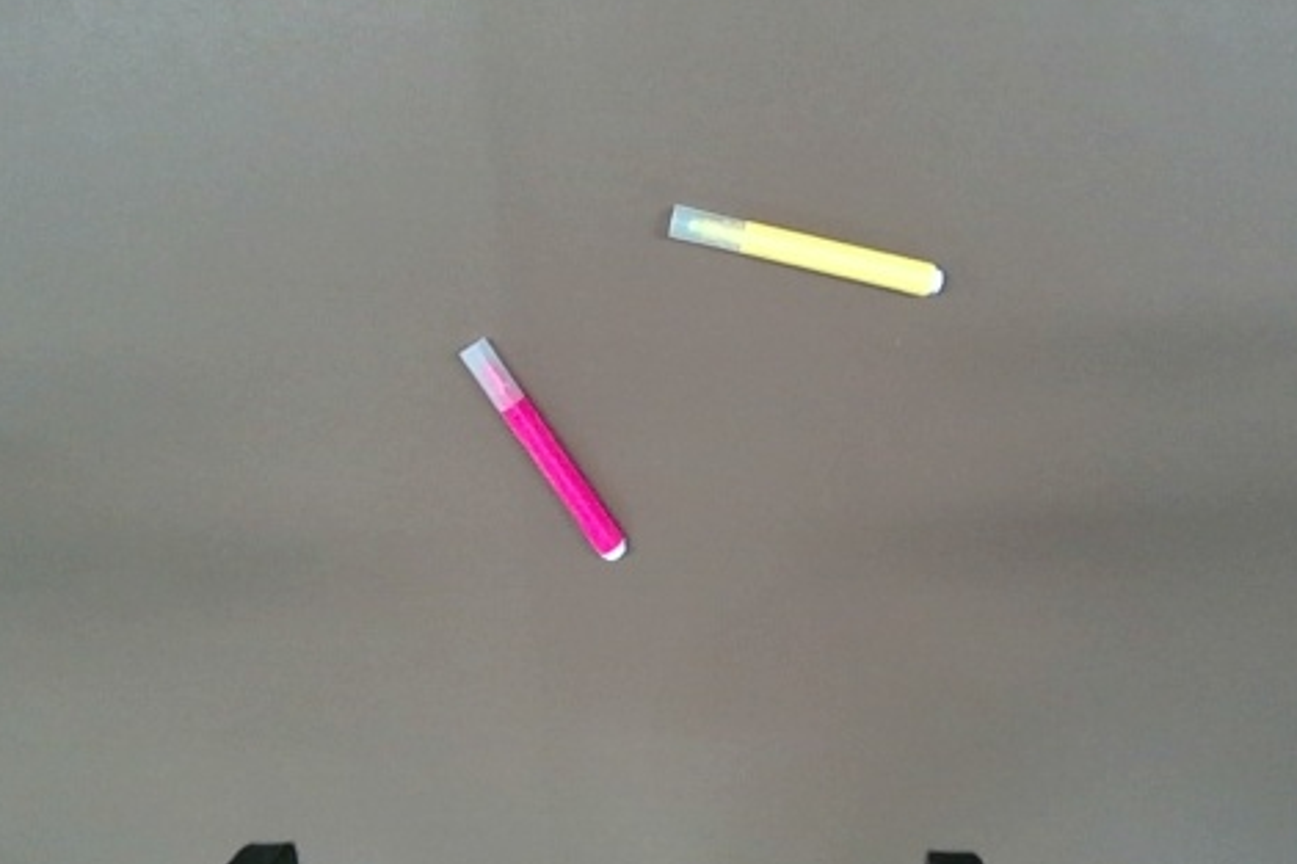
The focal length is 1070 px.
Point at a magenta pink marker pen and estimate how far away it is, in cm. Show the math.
Position in the image: (481, 360)
Opposite edges: (472, 347), (620, 557)
Apparent span = sqrt((620 - 472)^2 + (557 - 347)^2) = 257 px
Actual span: about 13.1 cm
Distance = focal length * actual span / apparent span = 1070 * 13.1 / 257 = 54.5 cm
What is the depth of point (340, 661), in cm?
59.5
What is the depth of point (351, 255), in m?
0.516
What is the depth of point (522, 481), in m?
0.555
